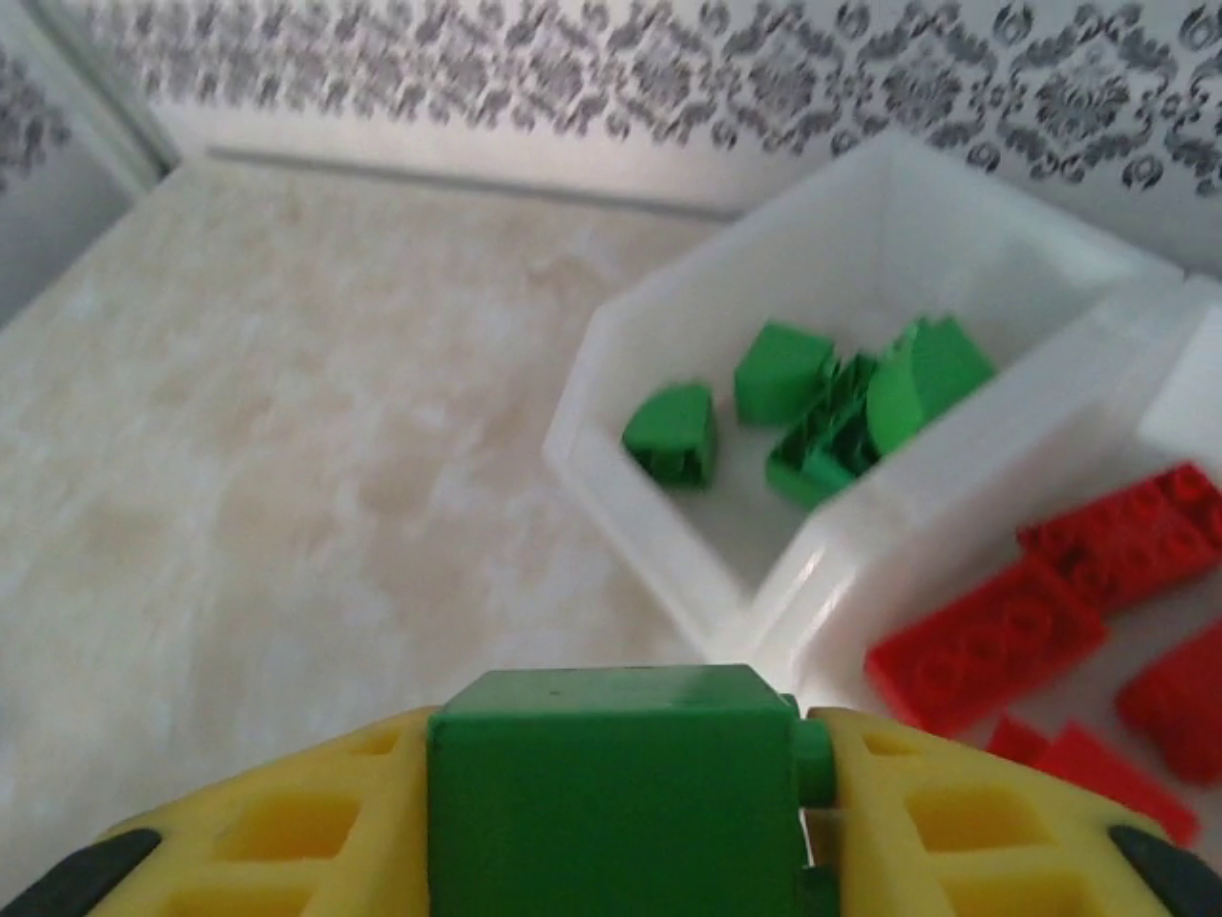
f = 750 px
- What does the green lego brick seen at <787, 363> measure across in inches? Number only.
= 1.2
